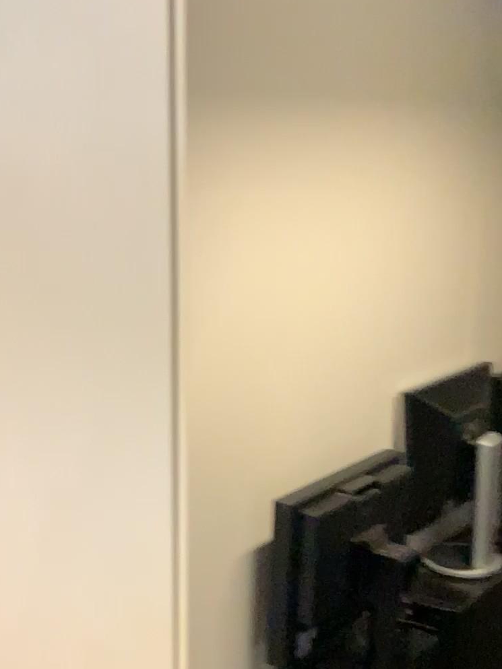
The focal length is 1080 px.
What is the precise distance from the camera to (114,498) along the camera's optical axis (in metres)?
2.00

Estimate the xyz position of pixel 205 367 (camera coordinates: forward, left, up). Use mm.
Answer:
(1941, 81, -59)

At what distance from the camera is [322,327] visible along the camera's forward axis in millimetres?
2204

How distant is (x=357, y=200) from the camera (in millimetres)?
2252

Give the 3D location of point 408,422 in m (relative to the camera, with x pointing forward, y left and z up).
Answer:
(2.41, -0.35, -0.20)

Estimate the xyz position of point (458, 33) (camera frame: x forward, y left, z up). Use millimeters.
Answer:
(2491, -473, 684)

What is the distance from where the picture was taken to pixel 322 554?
6.68 feet

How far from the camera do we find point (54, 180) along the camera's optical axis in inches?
76.6

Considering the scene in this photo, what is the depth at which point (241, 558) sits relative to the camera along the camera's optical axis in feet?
6.75

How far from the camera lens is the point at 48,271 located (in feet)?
6.55

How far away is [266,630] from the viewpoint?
2.07 meters

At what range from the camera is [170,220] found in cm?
180
